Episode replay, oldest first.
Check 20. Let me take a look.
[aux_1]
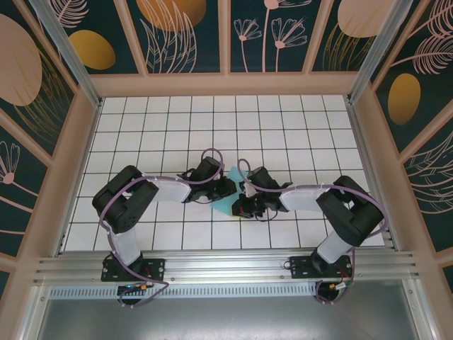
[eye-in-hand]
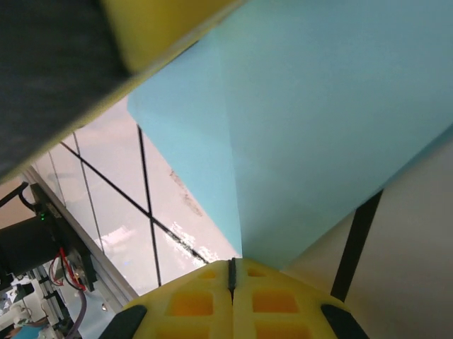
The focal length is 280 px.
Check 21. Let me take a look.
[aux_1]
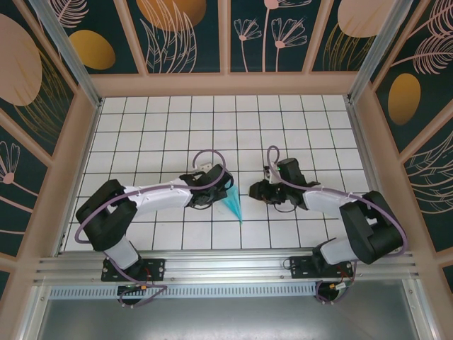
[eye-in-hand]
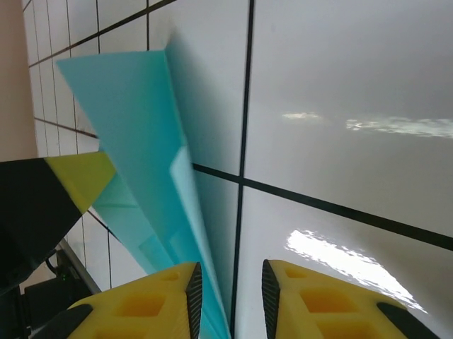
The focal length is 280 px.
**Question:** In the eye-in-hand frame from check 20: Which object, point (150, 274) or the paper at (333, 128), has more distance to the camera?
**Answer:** point (150, 274)

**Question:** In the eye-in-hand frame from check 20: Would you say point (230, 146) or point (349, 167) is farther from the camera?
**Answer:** point (230, 146)

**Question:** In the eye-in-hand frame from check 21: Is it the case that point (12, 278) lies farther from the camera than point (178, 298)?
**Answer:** Yes

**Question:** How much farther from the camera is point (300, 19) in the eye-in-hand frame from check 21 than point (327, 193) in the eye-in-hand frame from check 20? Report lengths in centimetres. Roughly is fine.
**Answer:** 4

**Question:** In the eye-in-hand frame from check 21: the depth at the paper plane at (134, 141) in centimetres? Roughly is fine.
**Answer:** 15

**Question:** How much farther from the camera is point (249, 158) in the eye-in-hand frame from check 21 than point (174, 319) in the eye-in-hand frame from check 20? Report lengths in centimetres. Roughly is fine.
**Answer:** 8

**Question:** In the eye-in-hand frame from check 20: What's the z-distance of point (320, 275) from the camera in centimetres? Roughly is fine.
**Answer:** 8

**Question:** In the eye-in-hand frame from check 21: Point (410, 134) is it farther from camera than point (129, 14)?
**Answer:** No

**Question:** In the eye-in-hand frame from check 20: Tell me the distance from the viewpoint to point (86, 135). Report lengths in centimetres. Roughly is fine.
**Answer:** 19

